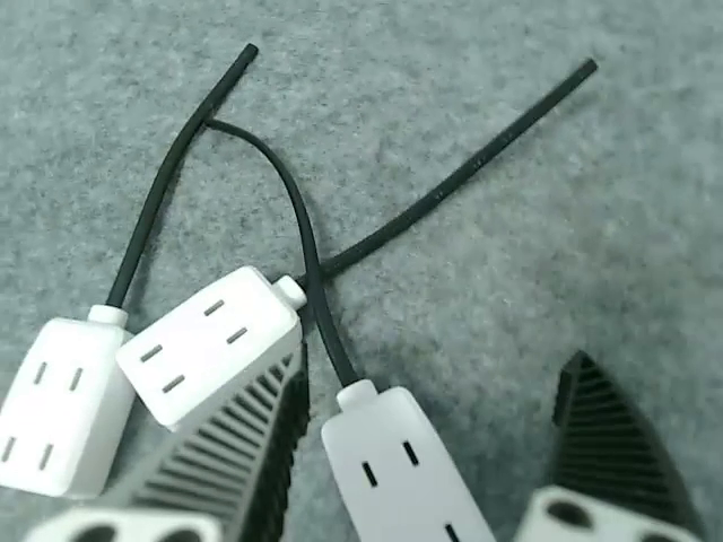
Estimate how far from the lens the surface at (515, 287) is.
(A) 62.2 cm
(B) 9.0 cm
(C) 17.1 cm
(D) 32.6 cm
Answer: (C) 17.1 cm
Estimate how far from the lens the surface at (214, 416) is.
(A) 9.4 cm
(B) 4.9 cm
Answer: (A) 9.4 cm
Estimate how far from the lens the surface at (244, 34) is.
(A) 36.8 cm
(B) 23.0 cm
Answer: (B) 23.0 cm
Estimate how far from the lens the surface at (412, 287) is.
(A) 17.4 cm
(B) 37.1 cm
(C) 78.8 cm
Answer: (A) 17.4 cm
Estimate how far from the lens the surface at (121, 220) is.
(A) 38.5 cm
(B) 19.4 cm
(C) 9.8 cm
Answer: (B) 19.4 cm
